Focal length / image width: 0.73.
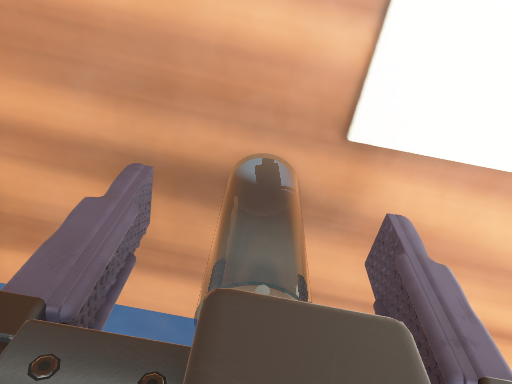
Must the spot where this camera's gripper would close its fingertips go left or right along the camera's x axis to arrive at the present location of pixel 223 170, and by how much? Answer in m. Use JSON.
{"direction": "left", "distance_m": 0.020}

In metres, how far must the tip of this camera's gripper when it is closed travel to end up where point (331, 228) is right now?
0.058

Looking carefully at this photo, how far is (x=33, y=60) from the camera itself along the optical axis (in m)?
0.166

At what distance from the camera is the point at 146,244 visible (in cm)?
21.3

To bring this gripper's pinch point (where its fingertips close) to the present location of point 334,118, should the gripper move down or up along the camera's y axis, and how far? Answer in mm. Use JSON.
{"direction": "up", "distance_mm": 44}

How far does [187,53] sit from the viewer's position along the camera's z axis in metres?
0.162

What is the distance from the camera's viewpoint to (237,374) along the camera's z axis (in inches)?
1.70

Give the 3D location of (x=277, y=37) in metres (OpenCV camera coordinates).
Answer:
(0.009, -0.064, 0.157)

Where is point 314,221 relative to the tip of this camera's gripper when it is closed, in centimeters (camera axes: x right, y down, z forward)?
(2.7, 0.5, 4.2)

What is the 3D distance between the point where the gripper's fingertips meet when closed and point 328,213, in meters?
0.052

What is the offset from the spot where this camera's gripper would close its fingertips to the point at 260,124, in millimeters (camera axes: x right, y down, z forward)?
(-2, -42, 18)

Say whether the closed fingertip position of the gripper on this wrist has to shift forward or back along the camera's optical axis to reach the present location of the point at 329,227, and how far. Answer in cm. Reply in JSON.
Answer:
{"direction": "forward", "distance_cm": 4.4}

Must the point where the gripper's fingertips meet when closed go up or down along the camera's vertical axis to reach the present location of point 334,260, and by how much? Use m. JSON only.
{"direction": "down", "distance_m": 0.028}

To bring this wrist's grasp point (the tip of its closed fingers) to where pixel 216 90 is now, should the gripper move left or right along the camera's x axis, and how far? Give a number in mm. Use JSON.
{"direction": "left", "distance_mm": 22}

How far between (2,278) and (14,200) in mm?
61

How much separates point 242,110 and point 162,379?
0.425ft

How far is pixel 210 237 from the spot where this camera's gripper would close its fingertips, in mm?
60

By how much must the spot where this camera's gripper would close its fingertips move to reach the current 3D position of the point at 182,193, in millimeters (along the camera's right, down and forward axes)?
(-42, -10, 38)

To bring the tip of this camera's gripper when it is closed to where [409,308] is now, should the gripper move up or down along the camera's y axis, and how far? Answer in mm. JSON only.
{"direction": "down", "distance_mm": 26}

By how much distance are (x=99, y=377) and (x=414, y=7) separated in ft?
0.519
